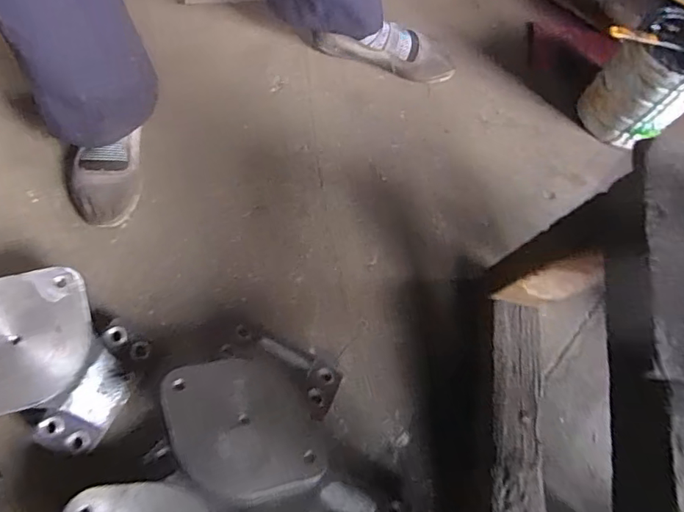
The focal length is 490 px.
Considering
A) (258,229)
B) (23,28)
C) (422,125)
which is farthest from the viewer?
(422,125)

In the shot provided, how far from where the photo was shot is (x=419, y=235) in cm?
67.9

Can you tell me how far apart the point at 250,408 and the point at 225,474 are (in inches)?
2.60

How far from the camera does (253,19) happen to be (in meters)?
0.777

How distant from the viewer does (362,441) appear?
0.570m

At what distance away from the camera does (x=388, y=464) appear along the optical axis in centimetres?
56.5

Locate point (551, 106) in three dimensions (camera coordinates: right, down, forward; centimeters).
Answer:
(34.2, -24.8, 82.0)

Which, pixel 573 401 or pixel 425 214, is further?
pixel 425 214

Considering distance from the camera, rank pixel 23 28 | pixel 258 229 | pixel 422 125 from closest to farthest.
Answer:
pixel 23 28 < pixel 258 229 < pixel 422 125

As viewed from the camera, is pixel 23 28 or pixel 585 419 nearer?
pixel 23 28

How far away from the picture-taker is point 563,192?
743 millimetres

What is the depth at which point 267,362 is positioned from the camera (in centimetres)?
53.0

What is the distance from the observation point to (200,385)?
1.544ft

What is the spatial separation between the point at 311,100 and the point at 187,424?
50.1 centimetres

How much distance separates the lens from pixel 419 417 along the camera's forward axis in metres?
0.595

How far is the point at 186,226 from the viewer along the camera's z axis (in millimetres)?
642

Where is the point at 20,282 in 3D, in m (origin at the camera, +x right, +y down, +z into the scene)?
(-0.336, 0.028, 0.482)

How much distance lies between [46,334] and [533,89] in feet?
2.672

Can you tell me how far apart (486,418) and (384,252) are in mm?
234

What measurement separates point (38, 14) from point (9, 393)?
0.369 m

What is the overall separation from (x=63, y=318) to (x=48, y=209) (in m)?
0.192

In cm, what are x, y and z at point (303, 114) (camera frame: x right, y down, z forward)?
(-6.1, -21.6, 72.8)
